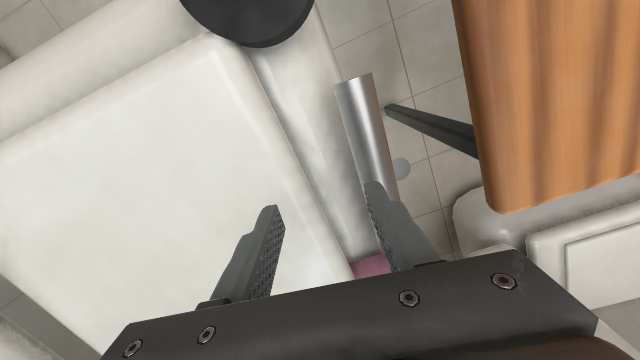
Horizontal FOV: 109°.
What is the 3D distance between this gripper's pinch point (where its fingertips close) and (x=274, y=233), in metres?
0.036

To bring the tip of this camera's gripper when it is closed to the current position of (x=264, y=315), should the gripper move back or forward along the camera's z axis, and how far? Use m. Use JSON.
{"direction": "back", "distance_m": 0.093}

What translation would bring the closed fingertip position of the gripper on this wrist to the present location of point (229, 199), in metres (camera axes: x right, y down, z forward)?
(-0.081, 0.000, 0.052)

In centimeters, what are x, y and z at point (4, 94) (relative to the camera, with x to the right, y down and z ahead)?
(-28.7, -7.8, 21.1)

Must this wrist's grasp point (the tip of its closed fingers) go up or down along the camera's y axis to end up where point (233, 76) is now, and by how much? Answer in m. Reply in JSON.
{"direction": "up", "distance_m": 0.092}

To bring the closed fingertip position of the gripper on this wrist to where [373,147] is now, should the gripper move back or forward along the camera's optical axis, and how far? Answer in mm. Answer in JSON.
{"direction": "forward", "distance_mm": 37}

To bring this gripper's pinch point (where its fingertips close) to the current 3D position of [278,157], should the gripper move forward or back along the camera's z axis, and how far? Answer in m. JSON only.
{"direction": "forward", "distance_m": 0.040}

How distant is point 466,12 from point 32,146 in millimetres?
401

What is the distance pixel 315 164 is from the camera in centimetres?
23.2

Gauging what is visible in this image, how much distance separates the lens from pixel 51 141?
18.4 cm

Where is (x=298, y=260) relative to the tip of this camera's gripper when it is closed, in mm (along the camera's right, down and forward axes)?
(-23, 62, 77)

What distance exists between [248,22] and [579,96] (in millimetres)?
342

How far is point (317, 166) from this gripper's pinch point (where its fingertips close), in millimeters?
87

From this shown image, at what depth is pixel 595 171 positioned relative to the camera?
28.4 cm

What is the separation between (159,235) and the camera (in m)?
0.218

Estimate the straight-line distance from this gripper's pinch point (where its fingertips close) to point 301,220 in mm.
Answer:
66

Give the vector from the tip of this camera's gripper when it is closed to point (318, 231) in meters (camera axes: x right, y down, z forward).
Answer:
(-0.003, 0.031, 0.069)

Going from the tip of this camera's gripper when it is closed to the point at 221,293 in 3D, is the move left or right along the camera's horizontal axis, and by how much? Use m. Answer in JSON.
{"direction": "left", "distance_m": 0.039}

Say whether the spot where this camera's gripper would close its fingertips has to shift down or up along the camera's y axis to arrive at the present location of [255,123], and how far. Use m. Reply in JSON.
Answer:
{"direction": "up", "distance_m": 0.061}

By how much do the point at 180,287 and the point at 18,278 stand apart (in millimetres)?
163
